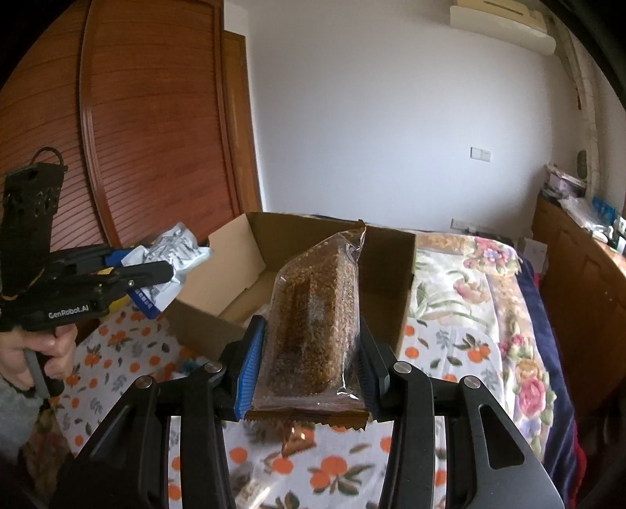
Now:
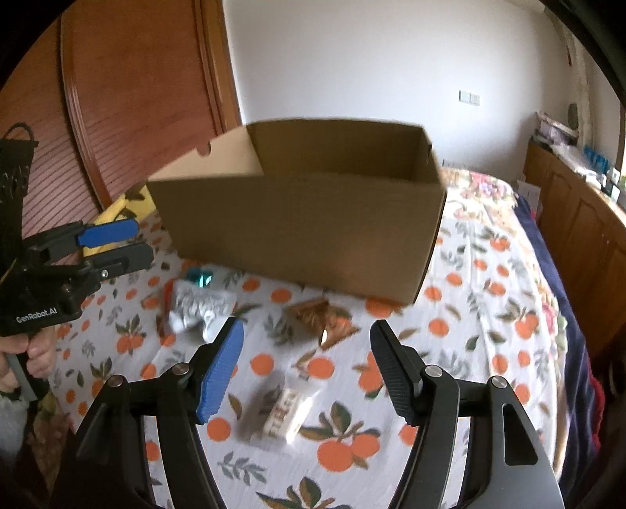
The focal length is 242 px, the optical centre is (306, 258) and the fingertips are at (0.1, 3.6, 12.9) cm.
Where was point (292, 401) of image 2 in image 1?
[255, 488]
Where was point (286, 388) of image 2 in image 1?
[253, 478]
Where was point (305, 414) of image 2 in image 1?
[264, 497]
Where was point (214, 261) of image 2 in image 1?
[207, 355]
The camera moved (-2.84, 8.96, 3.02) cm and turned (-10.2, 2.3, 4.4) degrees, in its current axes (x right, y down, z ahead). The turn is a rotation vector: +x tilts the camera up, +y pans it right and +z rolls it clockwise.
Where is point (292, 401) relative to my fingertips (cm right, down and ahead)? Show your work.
Same point in image 1: (255, 488)
Lens distortion: too large to triangulate
Depth by eye ≈ 14.9 cm
Right of the camera ≈ -1.0 cm
Down from the camera ≈ 10.1 cm
From the fingertips = (right, down, depth) − fingertips = (-1.0, 10.1, 14.9) − (0.1, 3.6, 12.9) = (-1.1, 6.5, 2.0) cm
Would the fingertips close on that exact spot? no
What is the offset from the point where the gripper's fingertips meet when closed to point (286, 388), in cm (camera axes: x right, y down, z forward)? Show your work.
Same point in image 1: (253, 478)
Lens distortion: too large to triangulate
Depth by eye ≈ 16.1 cm
Right of the camera ≈ -1.5 cm
Down from the camera ≈ 9.7 cm
From the fingertips = (right, down, depth) − fingertips = (-1.5, 9.7, 16.1) − (0.1, 3.6, 12.9) = (-1.6, 6.1, 3.2) cm
Would the fingertips close on that exact spot? no
